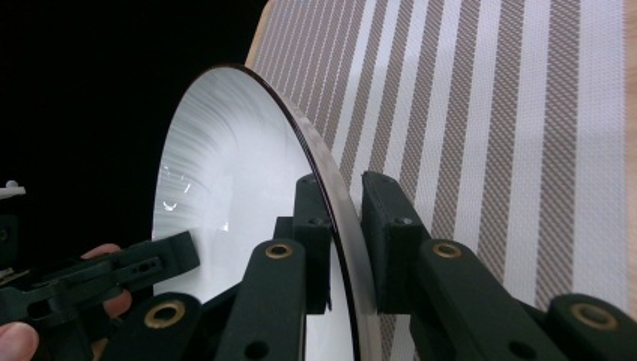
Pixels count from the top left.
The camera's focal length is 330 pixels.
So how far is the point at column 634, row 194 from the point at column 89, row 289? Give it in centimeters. 24.0 centimeters.
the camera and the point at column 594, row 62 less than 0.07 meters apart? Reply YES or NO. NO.
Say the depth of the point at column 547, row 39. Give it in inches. 6.1 inches.
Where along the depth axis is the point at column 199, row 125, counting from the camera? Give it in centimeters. 20.8 centimeters.
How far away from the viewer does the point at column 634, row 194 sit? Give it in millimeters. 117 millimeters.
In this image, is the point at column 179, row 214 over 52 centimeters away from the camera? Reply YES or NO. NO.
